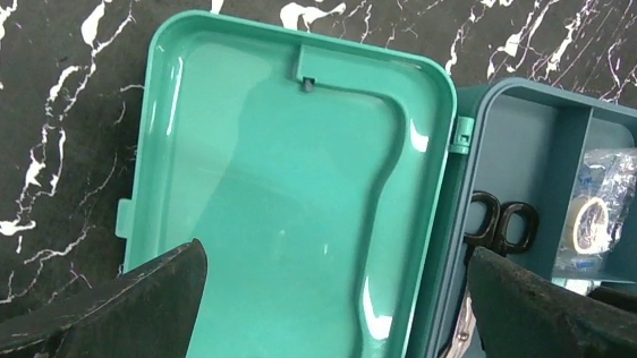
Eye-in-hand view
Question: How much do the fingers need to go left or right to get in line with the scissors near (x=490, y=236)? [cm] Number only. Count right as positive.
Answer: +9.2

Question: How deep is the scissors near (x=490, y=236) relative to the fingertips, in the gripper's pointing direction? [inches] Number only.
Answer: 3.0

